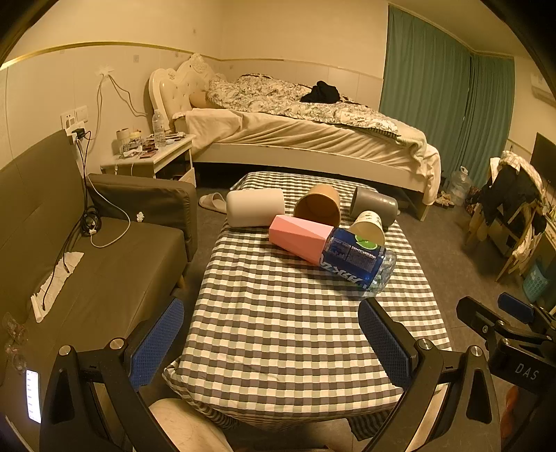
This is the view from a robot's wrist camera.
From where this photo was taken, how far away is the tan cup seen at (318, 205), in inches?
14.9 inches, roughly.
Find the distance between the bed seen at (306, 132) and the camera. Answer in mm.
Roughly 1186 millimetres.
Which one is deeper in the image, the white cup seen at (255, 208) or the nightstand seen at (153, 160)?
It's the nightstand.
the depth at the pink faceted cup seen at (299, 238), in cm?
It's about 32.3 centimetres away.
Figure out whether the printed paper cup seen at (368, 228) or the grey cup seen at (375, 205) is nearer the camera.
Looks like the printed paper cup.
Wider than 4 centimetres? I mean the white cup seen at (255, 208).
Yep.
